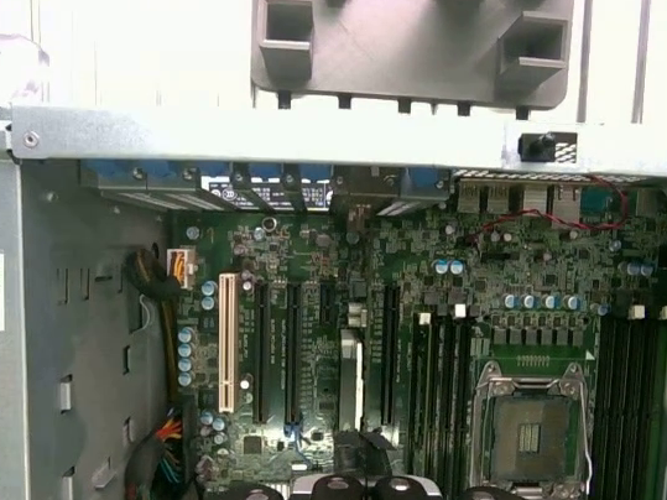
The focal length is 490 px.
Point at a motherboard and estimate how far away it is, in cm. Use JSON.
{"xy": [438, 331], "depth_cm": 31.1}
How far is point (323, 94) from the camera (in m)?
0.32
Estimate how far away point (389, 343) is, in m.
0.31
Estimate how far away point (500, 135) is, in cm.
15.8
